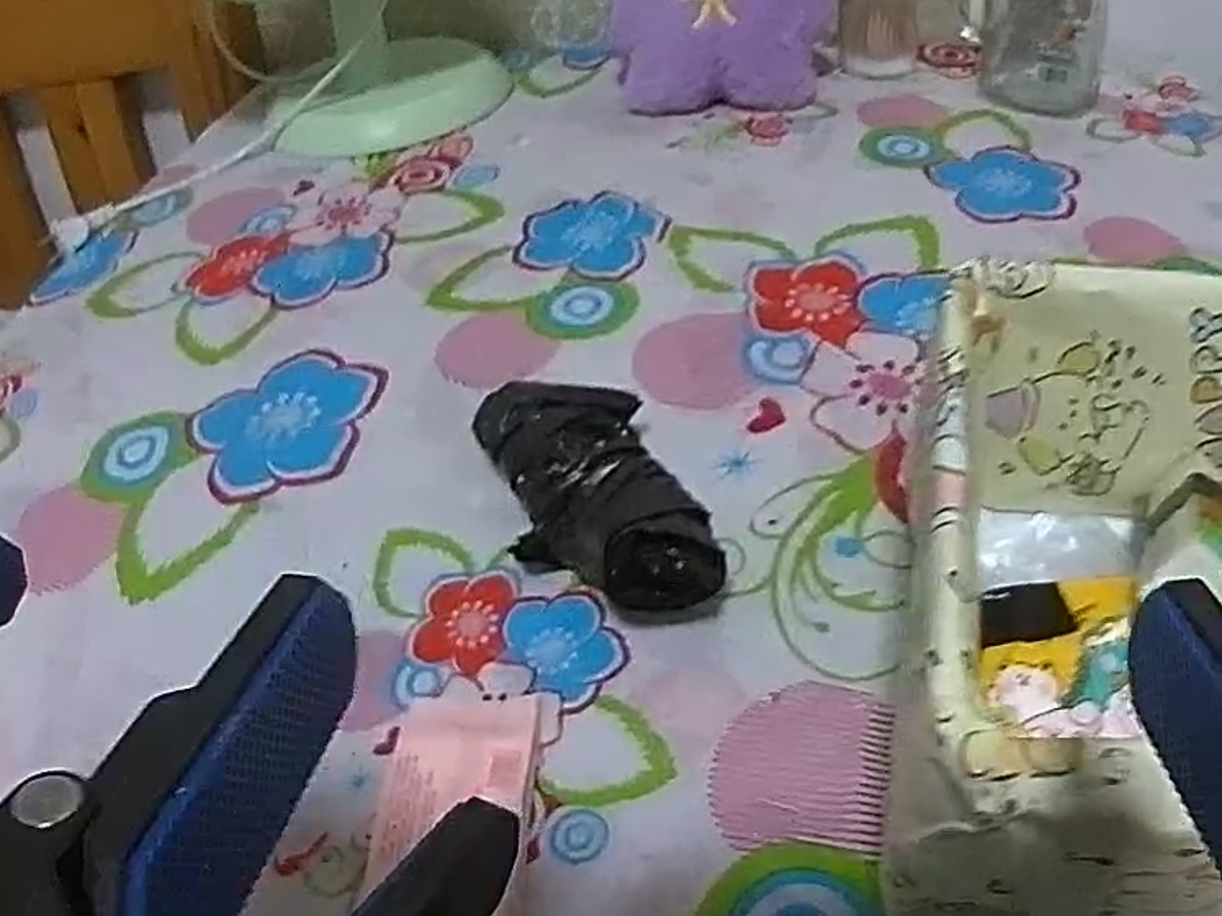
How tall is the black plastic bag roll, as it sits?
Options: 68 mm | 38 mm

38 mm

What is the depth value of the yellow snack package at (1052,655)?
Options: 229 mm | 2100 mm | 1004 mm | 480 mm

229 mm

